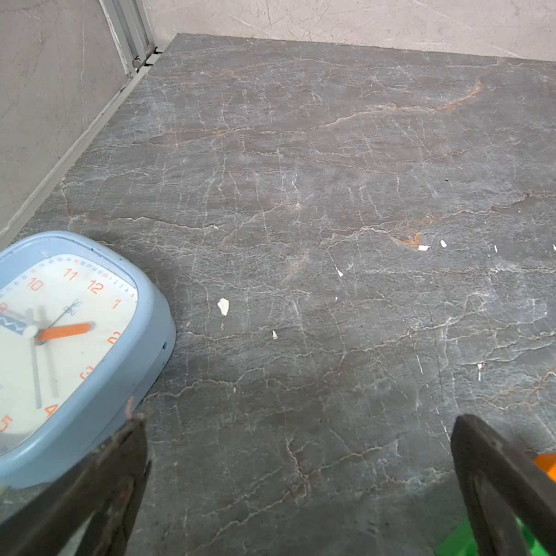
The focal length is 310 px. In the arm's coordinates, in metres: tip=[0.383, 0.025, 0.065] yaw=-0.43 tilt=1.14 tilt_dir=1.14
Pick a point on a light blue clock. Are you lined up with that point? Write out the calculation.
Light blue clock: at (18, 355)
Going straight down, the gripper lands at: (302, 466)
Offset right in the picture: about -0.124 m
Offset up in the picture: about 0.035 m
Picture right, in the arm's axes = (cos(yaw), sin(yaw)) = (cos(-0.43), sin(-0.43)) = (0.909, -0.417)
Picture up, in the arm's axes = (-sin(yaw), cos(yaw)) = (0.417, 0.909)
Move = offset right * picture right + offset up * picture up = -0.124 * (0.909, -0.417) + 0.035 * (0.417, 0.909) = (-0.098, 0.084) m
Target = tip + move = (0.383, 0.025) + (-0.098, 0.084) = (0.285, 0.109) m
Distance to move = sqrt((-0.098)^2 + 0.084^2) = 0.129 m
Lined up (within 0.02 m)? 0.129 >= 0.02, so no
